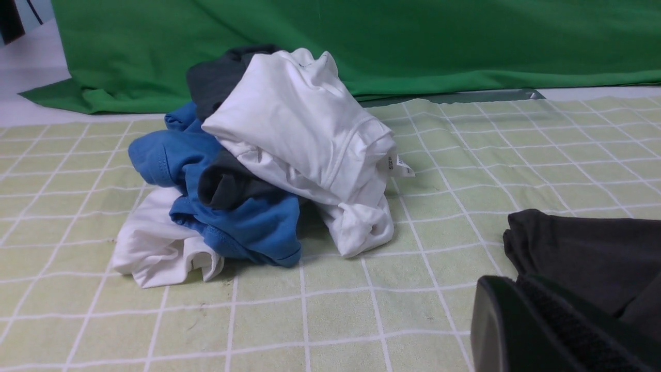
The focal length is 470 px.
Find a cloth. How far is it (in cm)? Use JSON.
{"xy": [161, 249], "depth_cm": 33.7}
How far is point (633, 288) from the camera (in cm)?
32.3
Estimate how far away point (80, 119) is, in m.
0.576
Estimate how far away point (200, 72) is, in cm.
45.9
